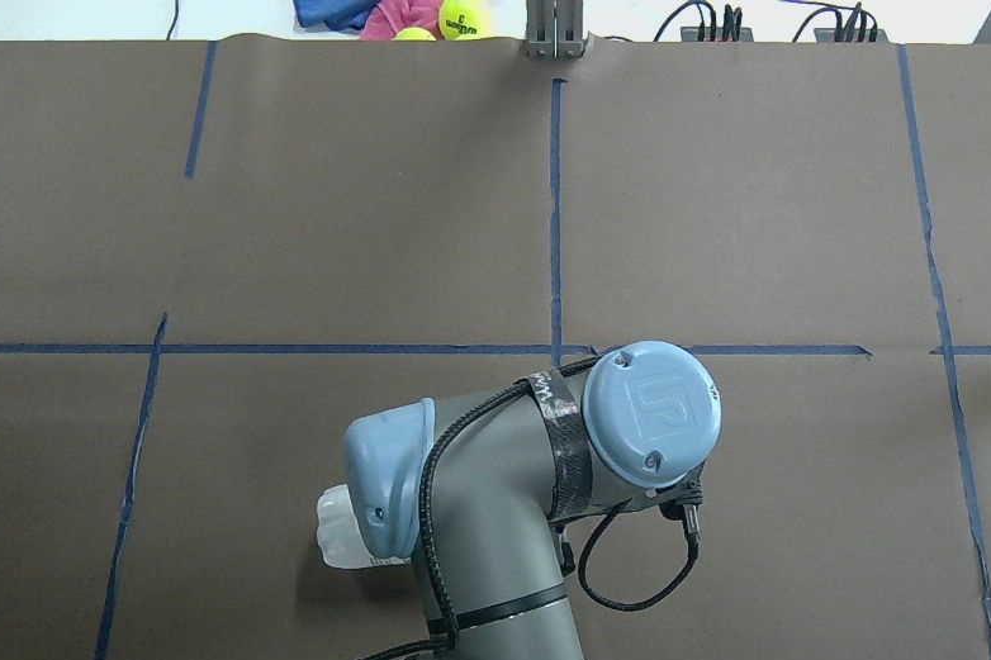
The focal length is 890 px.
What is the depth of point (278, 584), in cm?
81.5
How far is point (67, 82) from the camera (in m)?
1.020
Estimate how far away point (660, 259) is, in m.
0.935
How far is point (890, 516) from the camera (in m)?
0.838
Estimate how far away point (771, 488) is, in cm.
85.0
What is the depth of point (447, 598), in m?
0.440
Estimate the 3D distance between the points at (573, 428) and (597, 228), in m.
0.537
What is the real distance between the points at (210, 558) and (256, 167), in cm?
43.8
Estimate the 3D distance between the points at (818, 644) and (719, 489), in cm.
16.7
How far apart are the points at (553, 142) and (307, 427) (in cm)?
41.7
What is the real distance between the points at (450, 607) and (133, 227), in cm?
71.9
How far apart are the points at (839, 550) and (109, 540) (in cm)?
67.8
